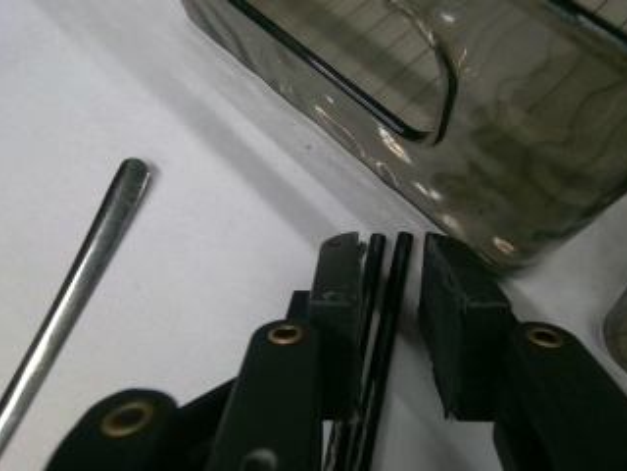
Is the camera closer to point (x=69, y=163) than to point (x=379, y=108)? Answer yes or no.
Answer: No
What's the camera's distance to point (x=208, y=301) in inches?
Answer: 4.7 inches
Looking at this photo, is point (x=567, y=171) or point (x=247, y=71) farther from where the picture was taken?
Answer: Point (x=247, y=71)
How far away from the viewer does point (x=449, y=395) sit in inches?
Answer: 2.8 inches
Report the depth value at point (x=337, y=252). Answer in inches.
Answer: 3.4 inches
